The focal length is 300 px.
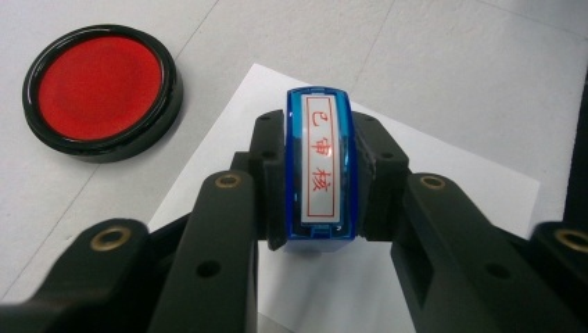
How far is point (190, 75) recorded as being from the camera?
154 mm

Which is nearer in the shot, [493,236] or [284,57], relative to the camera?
[493,236]

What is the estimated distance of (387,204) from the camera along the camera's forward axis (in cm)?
8.5

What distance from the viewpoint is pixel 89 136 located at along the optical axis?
5.11 inches

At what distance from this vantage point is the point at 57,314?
0.041 metres

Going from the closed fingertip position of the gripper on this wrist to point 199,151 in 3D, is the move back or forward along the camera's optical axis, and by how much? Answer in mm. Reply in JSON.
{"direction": "forward", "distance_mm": 32}

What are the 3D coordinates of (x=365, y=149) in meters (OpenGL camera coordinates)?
(0.021, 0.005, -0.088)

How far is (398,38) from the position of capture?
163 millimetres

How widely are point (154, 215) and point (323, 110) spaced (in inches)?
3.54

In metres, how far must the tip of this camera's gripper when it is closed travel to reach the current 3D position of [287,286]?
0.055

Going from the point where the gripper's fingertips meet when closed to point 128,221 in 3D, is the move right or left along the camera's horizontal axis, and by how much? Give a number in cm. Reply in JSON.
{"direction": "left", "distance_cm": 4.1}

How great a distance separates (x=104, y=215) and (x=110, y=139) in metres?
0.033

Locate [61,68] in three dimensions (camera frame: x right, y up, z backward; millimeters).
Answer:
(-109, 46, -140)

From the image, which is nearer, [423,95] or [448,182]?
[448,182]

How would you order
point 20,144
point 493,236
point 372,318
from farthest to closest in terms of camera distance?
point 20,144 > point 372,318 > point 493,236

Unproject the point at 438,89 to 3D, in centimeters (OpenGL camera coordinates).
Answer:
(7.4, 3.9, -15.2)

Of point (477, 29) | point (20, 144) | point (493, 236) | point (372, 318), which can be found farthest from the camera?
point (477, 29)

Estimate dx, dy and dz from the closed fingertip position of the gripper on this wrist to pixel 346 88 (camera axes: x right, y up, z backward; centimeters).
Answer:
(2.2, 3.5, -4.4)

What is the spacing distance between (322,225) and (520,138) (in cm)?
12.1

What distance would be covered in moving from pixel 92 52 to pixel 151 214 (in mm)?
85

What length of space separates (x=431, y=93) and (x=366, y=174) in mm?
91

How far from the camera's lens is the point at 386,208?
0.282ft

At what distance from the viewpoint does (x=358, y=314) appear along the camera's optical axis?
0.118 meters

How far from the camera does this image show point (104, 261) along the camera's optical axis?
0.054m

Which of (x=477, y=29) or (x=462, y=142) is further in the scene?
(x=477, y=29)

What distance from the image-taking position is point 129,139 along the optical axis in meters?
0.130

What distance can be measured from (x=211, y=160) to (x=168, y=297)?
96mm
